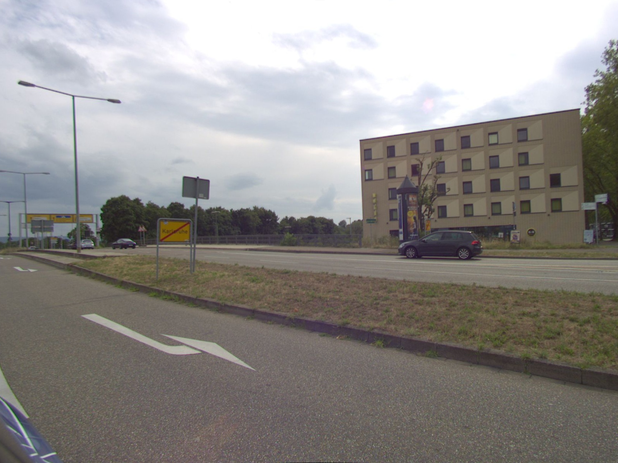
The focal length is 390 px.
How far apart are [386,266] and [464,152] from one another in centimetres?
3754

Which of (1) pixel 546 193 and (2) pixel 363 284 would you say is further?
(1) pixel 546 193

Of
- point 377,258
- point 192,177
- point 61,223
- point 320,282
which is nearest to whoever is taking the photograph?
point 320,282

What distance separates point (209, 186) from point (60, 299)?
15.8 feet

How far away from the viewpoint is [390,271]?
13.0m

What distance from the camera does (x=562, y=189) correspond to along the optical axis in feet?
139

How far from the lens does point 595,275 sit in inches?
416

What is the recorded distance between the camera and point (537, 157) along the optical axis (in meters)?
43.5

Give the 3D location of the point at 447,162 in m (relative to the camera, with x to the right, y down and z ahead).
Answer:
(17.40, -8.40, 47.81)

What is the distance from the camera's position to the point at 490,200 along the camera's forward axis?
4557 centimetres

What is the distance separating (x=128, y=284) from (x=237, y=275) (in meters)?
3.14

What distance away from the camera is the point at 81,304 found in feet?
28.5

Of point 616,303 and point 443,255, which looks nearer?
point 616,303

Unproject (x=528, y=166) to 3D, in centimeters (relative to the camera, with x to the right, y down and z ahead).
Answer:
(2548, -733, 4383)

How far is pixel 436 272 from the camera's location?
12013mm

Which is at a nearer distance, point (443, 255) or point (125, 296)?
point (125, 296)

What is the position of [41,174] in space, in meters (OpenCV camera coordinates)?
(-36.54, -7.53, 54.19)

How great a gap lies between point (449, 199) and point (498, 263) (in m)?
33.3

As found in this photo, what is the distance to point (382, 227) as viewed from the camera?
51315mm

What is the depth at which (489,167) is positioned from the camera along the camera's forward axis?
4568 centimetres

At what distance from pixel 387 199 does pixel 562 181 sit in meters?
20.2

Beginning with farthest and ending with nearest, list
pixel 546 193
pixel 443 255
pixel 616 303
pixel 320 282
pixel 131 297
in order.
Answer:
1. pixel 546 193
2. pixel 443 255
3. pixel 131 297
4. pixel 320 282
5. pixel 616 303

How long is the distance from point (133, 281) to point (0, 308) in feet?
10.8
